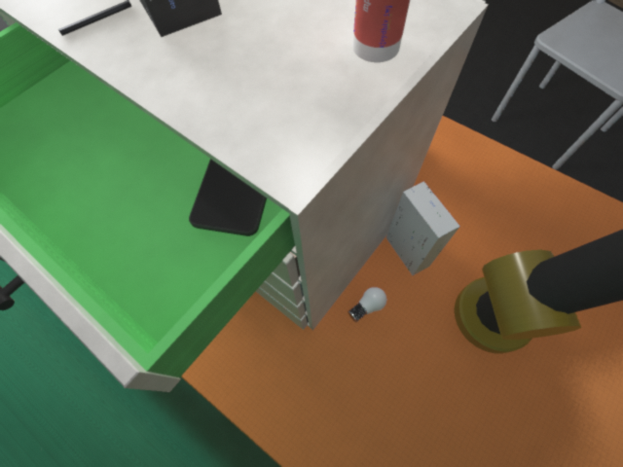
Q1. Is it the case that the point at [309, 312] is closer to the camera than the bulb at [368, 304]? True or false?
A1. True

Q2. How far does the box at [421, 228] lie from the point of view of this shot? A rough figure will do.
A2. About 58 centimeters

Q3. Range to the point at [430, 249]? A rough figure will do.
A3. About 58 centimeters

Q4. Does the point at [513, 247] fall at a range of less than 110 centimeters from the camera? True or false?
A4. True

Q5. Which object, the point at [494, 99] or the point at [554, 333], has more distance to the camera?
A5. The point at [494, 99]

Q6. If I'm looking through this camera, how far away is the point at [357, 314]? A rough figure will do.
A6. About 64 centimeters

Q7. Estimate depth: the point at [445, 114]. A rough figure will do.
A7. About 192 centimeters

